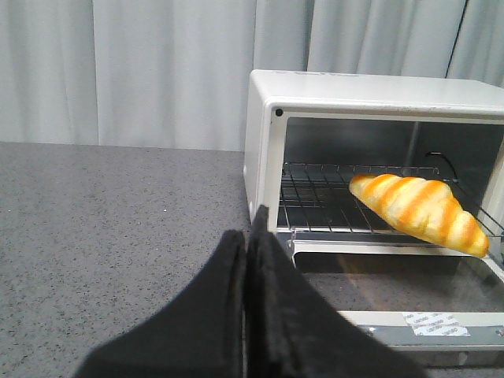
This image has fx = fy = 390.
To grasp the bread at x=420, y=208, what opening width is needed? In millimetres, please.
Best guess: 64 millimetres.

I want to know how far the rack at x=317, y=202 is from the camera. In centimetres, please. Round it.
Close to 60 centimetres.

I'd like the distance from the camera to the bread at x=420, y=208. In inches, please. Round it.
Looks like 16 inches.

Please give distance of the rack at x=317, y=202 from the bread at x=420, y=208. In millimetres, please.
I get 214 millimetres.

